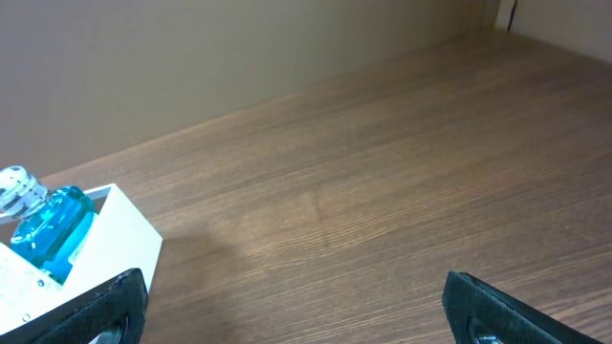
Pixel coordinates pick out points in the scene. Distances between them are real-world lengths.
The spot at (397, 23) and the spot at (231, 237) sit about 50.2 cm from each other.
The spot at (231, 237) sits 37.8 cm from the camera.
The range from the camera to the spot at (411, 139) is 43.7 cm.
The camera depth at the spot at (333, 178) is 41.4 cm.
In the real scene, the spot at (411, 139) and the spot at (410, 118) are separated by 5.0 cm, point to point.
